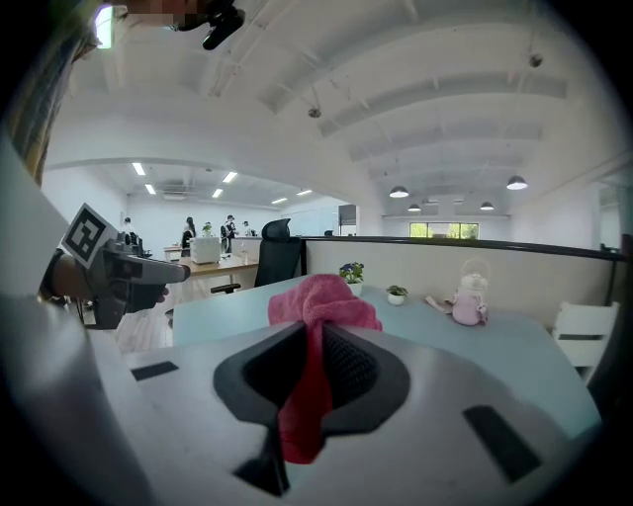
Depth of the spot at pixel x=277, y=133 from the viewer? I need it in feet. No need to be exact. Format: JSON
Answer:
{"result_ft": 8}
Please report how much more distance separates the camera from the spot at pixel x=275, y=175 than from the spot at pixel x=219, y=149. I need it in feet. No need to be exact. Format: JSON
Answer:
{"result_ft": 3}
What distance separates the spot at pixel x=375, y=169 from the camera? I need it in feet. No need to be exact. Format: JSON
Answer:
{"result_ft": 15}
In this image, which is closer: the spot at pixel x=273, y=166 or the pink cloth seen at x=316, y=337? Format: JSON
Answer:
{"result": "pink cloth seen at x=316, y=337"}
